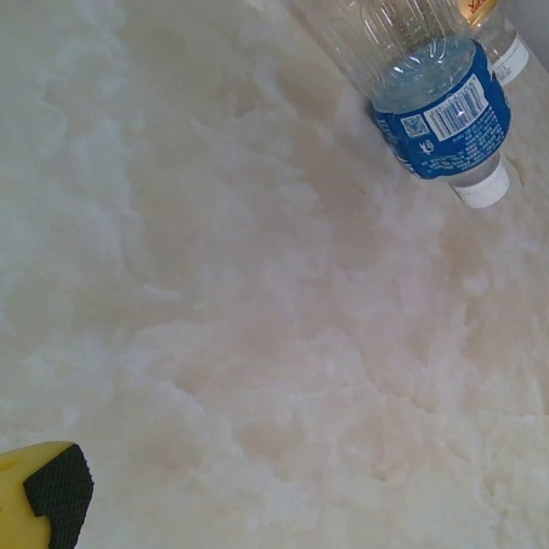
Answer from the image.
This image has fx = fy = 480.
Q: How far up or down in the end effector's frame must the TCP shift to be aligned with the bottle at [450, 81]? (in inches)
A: up by 2.5
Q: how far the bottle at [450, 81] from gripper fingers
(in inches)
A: 7.8
